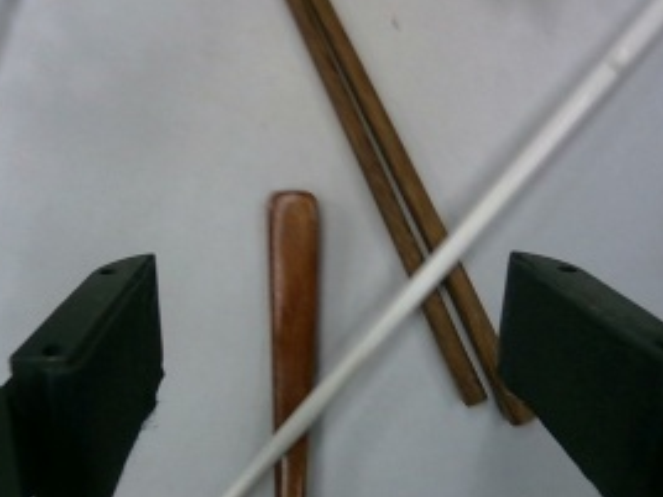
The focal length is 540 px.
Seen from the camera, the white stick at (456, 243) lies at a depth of 0.166 m.
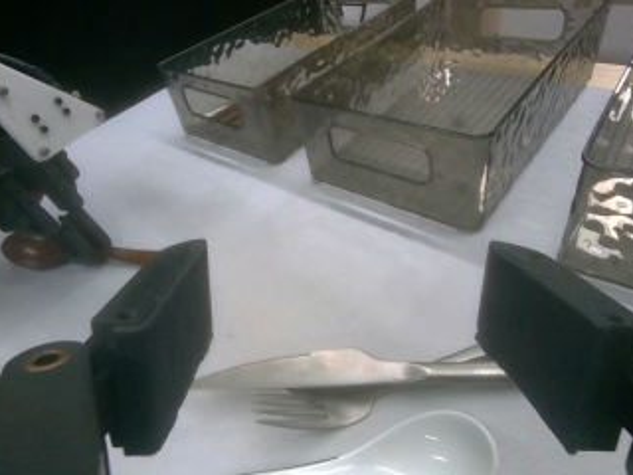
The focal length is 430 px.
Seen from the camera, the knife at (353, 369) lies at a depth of 0.221 m.
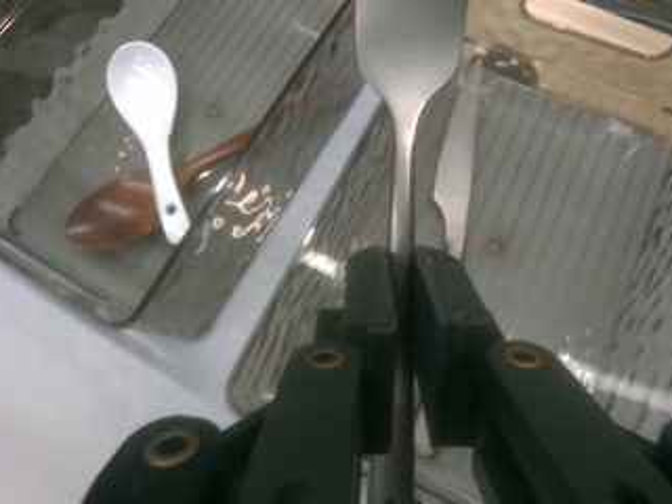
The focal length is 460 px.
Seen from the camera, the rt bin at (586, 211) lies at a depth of 0.253 m.
